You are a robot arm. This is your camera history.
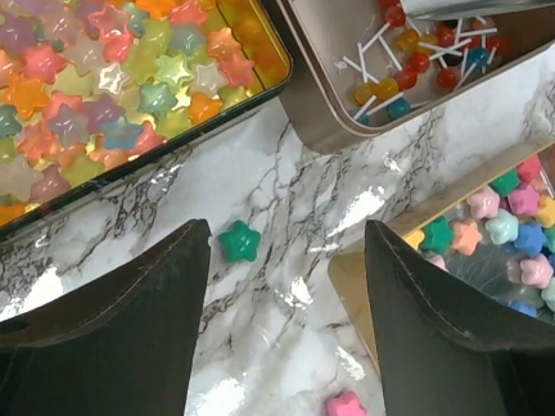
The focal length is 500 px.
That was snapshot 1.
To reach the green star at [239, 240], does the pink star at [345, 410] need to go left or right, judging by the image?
left
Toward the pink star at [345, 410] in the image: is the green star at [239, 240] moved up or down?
down
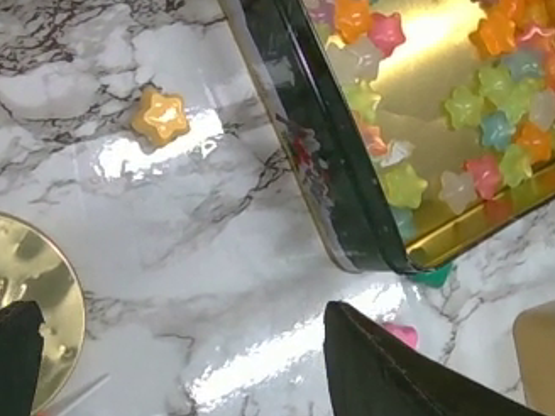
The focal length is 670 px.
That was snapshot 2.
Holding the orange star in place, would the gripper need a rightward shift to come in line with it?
no
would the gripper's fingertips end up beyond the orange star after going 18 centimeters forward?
yes
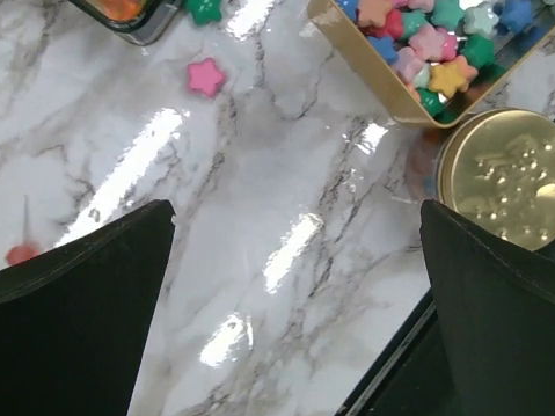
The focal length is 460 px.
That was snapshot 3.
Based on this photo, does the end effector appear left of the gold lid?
yes
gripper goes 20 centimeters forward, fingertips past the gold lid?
yes
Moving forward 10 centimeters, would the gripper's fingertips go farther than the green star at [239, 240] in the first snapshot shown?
yes
